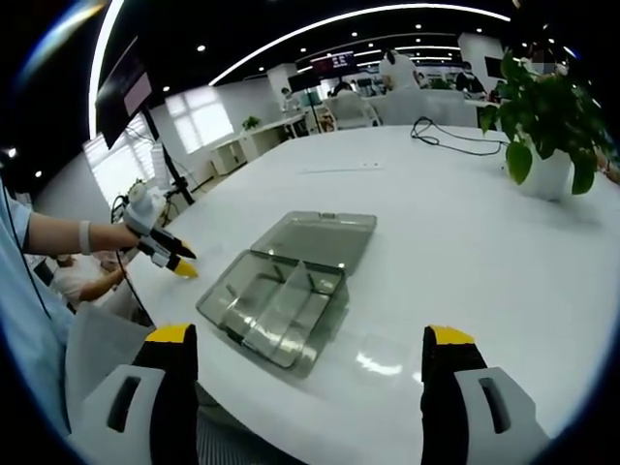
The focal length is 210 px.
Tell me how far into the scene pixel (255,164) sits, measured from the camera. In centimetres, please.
Around 95.9 centimetres.
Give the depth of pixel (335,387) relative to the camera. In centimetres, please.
It's about 15.4 centimetres away.
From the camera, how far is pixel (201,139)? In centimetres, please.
Pixel (201,139) sits about 413.8 centimetres away.
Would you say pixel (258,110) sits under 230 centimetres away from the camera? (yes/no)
no
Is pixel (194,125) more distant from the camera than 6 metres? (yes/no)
no
